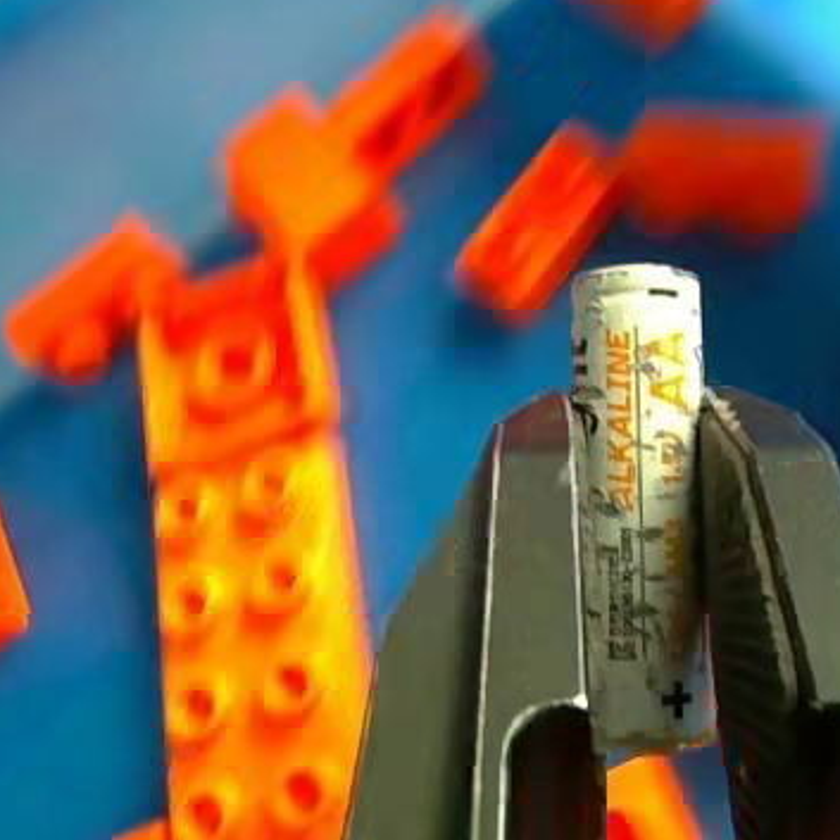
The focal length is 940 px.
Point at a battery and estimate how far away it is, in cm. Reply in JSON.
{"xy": [641, 384], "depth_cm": 9.1}
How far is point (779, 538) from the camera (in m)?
0.07
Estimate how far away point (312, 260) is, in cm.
16.8
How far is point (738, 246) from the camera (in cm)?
16.1
